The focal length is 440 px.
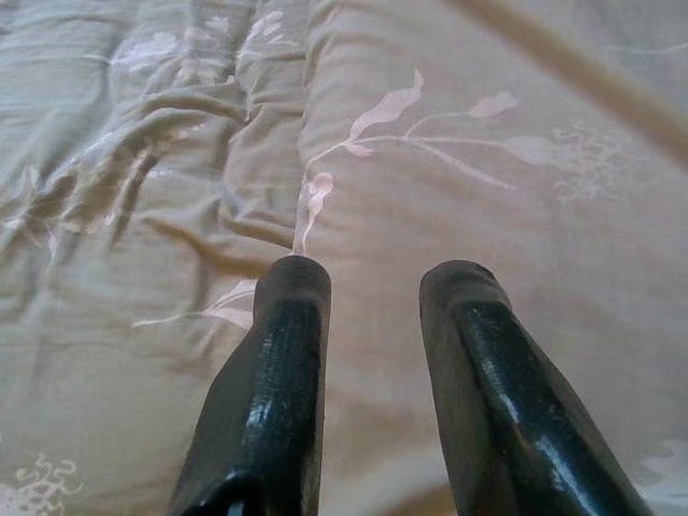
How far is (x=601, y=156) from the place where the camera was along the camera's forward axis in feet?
0.77

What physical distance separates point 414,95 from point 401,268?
122 mm

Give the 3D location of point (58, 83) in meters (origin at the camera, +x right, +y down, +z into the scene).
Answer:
(-0.301, -0.181, 0.454)

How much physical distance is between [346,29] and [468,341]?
31.3 centimetres

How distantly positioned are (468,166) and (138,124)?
32.8 cm

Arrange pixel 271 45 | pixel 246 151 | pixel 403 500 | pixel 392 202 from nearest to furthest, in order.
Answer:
pixel 403 500
pixel 392 202
pixel 246 151
pixel 271 45

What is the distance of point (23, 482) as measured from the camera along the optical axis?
29.3 centimetres

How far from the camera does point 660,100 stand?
0.24m

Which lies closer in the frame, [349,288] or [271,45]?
[349,288]

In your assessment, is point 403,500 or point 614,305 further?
point 614,305

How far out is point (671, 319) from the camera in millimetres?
190

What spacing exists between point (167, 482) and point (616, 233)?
12.06 inches

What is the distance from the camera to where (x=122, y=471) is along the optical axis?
0.958 ft

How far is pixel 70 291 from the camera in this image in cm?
35.0

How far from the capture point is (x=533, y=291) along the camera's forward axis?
205 mm

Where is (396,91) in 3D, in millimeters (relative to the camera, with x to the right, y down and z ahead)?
(31, -105, 279)

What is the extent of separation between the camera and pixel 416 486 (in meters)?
0.17

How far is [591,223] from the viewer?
217mm

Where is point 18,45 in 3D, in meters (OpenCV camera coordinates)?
(-0.362, -0.233, 0.483)

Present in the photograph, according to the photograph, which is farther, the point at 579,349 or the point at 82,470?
the point at 82,470

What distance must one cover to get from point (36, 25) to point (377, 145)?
1.576 ft

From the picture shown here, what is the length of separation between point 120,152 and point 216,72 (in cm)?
12.9

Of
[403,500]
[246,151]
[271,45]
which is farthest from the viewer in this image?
[271,45]
